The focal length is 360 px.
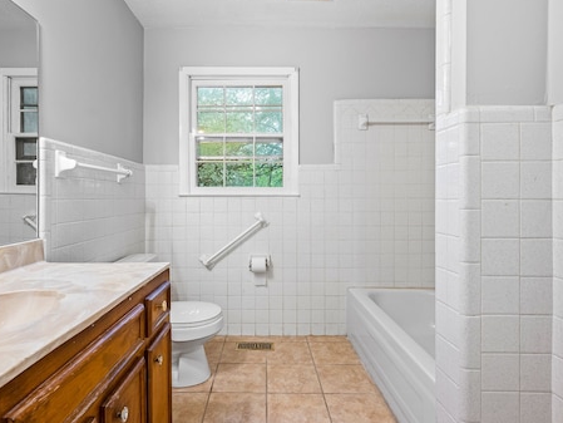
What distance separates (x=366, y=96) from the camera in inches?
111

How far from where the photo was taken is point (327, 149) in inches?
111

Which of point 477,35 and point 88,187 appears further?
point 88,187

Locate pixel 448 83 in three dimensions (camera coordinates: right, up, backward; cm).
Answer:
(55, 43, -122)

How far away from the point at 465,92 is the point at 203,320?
1630 mm

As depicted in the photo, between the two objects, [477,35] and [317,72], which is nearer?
[477,35]

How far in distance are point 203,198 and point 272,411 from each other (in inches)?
61.2

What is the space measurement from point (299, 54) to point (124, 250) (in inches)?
76.3

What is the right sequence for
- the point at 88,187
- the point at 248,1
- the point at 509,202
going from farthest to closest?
the point at 248,1 → the point at 88,187 → the point at 509,202

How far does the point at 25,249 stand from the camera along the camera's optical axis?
1.37 meters

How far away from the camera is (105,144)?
2.10m

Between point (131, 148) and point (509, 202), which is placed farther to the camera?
point (131, 148)

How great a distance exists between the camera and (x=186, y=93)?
274 centimetres

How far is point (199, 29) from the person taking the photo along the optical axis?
8.96 feet

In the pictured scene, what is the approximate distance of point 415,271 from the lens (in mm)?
2840

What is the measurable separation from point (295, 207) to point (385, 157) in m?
0.80

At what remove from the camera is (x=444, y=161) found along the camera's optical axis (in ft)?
4.13

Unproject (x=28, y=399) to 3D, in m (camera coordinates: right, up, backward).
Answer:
(-0.45, -0.33, -0.61)

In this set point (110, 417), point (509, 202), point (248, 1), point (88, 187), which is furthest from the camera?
point (248, 1)

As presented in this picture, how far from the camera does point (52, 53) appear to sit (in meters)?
1.54

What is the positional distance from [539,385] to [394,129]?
6.65 ft

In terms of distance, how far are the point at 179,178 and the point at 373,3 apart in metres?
1.87

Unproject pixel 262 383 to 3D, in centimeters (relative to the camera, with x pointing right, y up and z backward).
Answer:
(-11, -101, -211)
